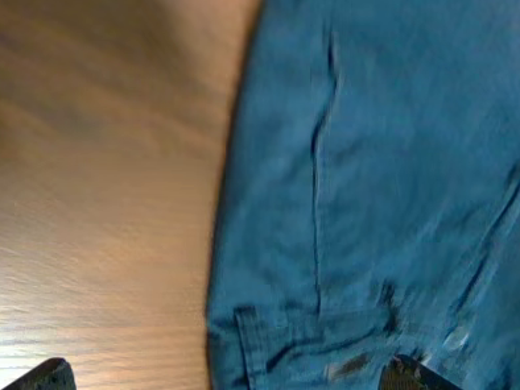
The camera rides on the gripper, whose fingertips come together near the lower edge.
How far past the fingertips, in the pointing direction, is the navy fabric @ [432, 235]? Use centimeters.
20.0 centimeters.
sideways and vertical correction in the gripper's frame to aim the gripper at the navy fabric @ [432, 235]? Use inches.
Right: 5.7 inches and down: 2.6 inches.
